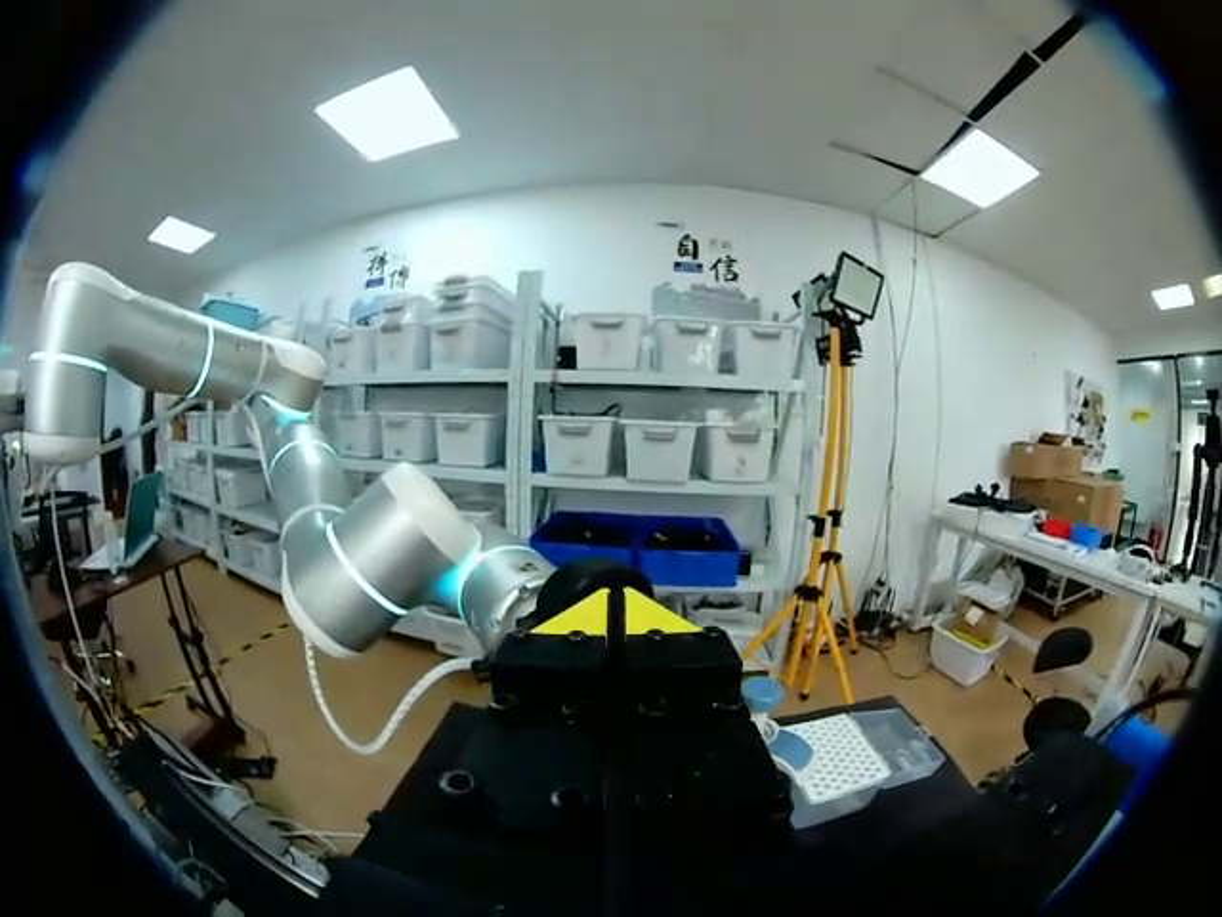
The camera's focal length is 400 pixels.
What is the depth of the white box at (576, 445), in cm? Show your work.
True size ~ 25.1 cm
Edge pixels: (545, 444), (610, 447)
Size in pixels = sqrt((610 - 545)**2 + (447 - 444)**2) = 65 px
Distance from the camera = focal length * true size / size in pixels = 400 * 25.1 / 65 = 154.5 cm
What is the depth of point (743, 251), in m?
2.022
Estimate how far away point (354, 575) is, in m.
0.239
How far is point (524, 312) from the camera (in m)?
1.571
